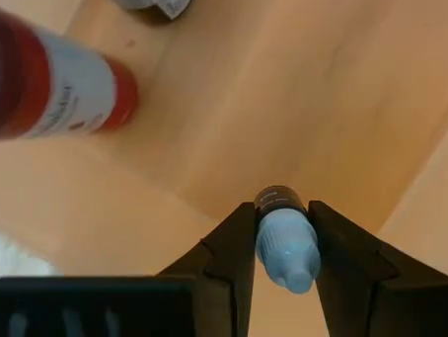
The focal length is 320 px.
- Is it untrue that the bottle at (29, 86) is not right of the white cap at (287, 249)?
- No.
- Is the bottle at (29, 86) closest to the right or left edge of the photo?
- Left.
- If this photo were flipped upside down, would the bottle at (29, 86) appear below the white cap at (287, 249)?
- Yes.
